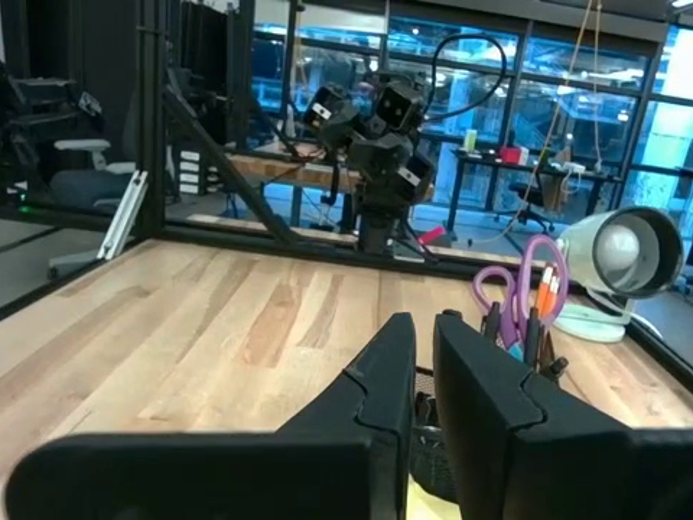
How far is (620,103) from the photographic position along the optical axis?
4392mm

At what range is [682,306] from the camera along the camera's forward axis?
322.6 centimetres

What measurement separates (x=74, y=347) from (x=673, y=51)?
17.961 feet

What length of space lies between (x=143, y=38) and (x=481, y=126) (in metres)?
4.56

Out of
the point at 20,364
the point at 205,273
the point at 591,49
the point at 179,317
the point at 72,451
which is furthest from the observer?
the point at 591,49

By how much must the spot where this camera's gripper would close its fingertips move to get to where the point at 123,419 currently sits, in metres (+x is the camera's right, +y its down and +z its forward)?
(-0.185, 0.101, 0.256)

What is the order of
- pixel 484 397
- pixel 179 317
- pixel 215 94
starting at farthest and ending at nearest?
1. pixel 215 94
2. pixel 179 317
3. pixel 484 397

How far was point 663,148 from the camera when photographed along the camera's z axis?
433.8cm

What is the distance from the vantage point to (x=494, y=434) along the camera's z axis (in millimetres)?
67

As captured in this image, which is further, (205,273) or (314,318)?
(205,273)

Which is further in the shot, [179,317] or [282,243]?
[282,243]

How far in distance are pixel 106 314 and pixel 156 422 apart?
0.653 feet

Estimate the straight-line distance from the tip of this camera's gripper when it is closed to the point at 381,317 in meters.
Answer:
0.49

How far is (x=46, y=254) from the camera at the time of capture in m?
2.86

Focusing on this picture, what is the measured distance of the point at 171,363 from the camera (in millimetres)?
445

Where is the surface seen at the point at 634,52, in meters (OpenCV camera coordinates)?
(2.822, -2.033, 4.322)

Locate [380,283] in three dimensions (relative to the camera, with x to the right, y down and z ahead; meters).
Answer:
(0.052, 0.035, 0.705)

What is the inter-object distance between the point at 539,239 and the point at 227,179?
0.53 meters

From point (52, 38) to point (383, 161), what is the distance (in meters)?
3.64

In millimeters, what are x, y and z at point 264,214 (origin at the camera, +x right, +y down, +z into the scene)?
(-128, -73, 767)

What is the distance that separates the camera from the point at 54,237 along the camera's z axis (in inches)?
123.79

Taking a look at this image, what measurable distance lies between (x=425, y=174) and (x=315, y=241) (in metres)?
0.28

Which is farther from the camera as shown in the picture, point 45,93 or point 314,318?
point 45,93

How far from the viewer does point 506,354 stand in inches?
3.23

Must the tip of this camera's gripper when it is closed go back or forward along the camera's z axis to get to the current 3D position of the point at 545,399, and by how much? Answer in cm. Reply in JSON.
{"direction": "back", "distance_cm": 4.3}

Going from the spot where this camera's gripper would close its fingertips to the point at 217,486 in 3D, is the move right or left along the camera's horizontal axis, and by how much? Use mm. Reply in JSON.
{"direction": "left", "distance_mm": 30}

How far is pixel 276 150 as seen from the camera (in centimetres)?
207.3
